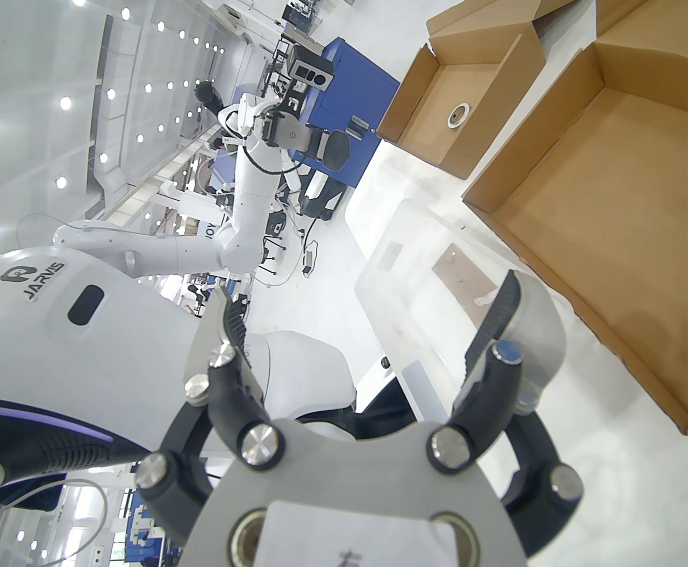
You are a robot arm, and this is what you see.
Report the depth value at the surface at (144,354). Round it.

33 centimetres

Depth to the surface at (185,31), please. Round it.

450 centimetres

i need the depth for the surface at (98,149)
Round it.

393 centimetres

